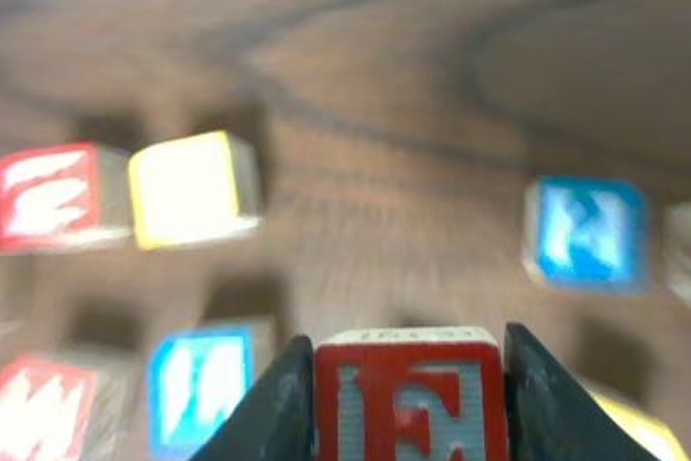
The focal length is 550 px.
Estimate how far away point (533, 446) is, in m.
0.074
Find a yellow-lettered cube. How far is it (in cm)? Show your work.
Pixel: (194, 180)
Endpoints: (133, 199), (258, 179)
Size in the image = sqrt((258 - 133)**2 + (199 - 179)**2) = 127 px
True size ~ 4.2 cm
Depth = focal length * true size / size in the image = 550 * 4.2 / 127 = 18.2 cm
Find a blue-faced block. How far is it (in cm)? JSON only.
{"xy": [587, 214], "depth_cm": 16.7}
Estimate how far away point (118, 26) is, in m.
0.220
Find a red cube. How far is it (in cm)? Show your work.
Pixel: (59, 187)
Endpoints: (55, 147), (62, 246)
Size in the image = sqrt((62 - 55)**2 + (246 - 147)**2) = 99 px
True size ~ 3.4 cm
Depth = focal length * true size / size in the image = 550 * 3.4 / 99 = 18.9 cm
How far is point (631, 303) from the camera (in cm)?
19.2
